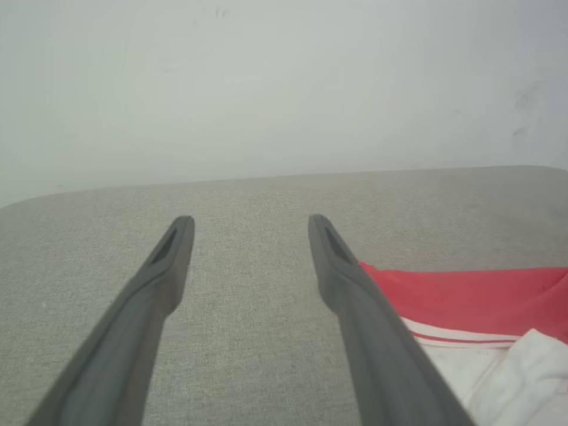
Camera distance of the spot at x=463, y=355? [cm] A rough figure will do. 23cm
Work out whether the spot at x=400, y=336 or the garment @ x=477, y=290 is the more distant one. the garment @ x=477, y=290
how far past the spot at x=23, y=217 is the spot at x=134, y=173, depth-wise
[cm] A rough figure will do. 24cm
